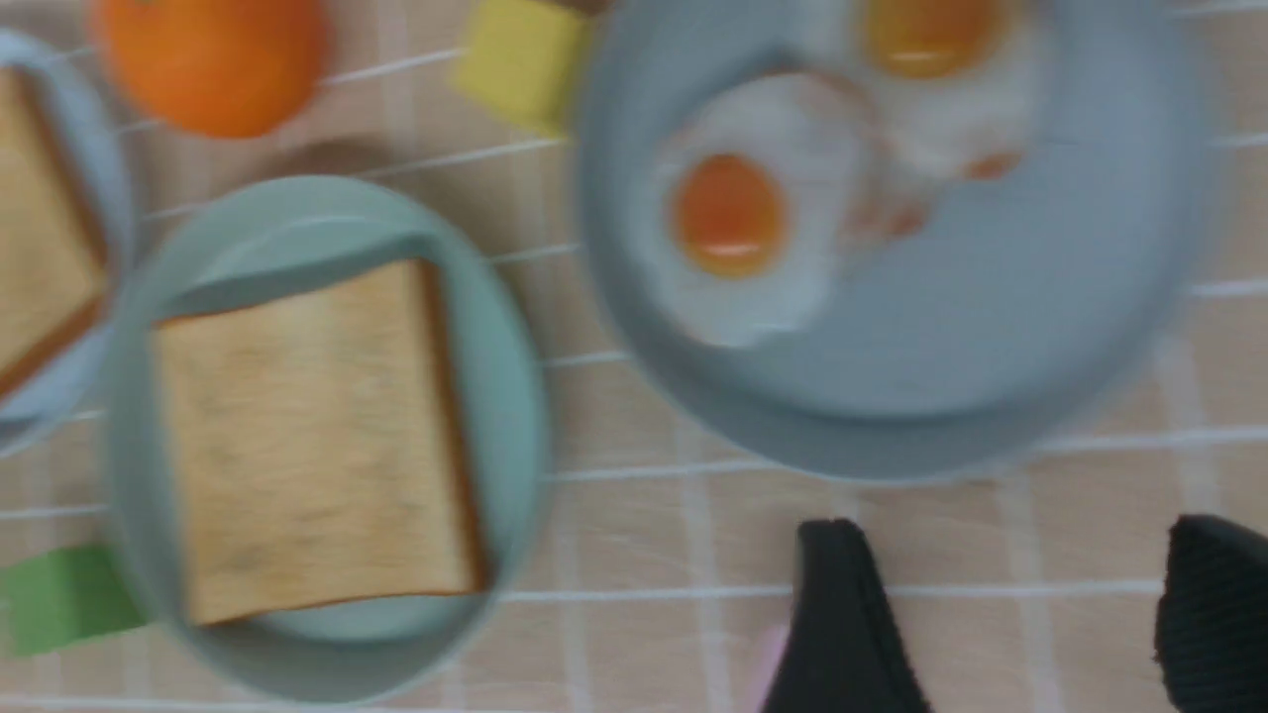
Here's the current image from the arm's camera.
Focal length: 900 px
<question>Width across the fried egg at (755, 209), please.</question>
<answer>Something like 90 millimeters.</answer>
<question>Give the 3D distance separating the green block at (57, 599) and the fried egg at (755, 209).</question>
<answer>Just about 291 millimeters.</answer>
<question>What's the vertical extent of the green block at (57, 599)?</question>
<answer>Its top is 33 millimeters up.</answer>
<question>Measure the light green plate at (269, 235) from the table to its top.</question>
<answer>It stands 18 millimeters high.</answer>
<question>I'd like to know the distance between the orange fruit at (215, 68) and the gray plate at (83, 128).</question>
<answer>I get 112 millimeters.</answer>
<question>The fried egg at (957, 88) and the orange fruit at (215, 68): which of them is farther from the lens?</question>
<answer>The orange fruit lies farther out.</answer>
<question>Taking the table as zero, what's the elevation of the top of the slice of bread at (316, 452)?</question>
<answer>Its top is 20 millimeters up.</answer>
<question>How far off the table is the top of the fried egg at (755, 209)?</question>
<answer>It reaches 22 millimeters.</answer>
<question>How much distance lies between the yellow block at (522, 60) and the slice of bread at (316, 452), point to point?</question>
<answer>I get 153 millimeters.</answer>
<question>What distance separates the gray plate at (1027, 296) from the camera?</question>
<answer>Somewhere near 266 millimeters.</answer>
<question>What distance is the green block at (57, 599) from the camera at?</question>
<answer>Depth: 334 millimeters.</answer>
